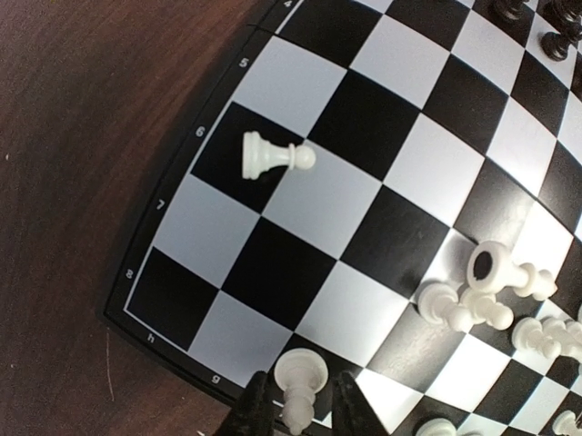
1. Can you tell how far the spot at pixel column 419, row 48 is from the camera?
~10.2 centimeters
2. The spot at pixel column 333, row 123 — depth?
~10.5 centimeters
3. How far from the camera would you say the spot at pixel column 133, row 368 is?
~13.0 centimeters
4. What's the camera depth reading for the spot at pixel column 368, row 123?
~10.5 centimeters
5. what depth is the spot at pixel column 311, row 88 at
~10.5 centimeters
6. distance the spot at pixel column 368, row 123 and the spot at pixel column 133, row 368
~15.8 centimeters
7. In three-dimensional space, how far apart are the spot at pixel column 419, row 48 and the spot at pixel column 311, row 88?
~4.8 centimeters
